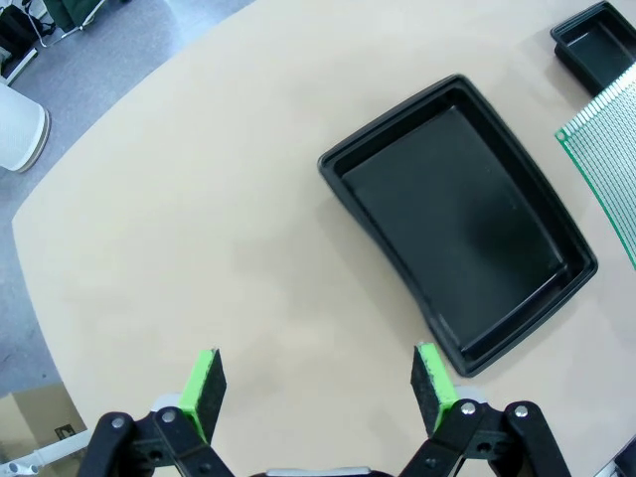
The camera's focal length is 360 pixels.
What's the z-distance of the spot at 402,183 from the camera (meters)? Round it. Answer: Roughly 0.27 m.
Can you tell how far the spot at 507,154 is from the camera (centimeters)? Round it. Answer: The camera is 24 cm from the spot at 507,154.
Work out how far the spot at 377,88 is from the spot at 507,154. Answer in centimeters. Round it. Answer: It's about 12 cm.
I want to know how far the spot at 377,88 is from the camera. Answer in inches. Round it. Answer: Close to 11 in.
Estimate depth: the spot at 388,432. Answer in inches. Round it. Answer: Looks like 10 in.
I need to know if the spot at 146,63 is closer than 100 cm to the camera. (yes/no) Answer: no
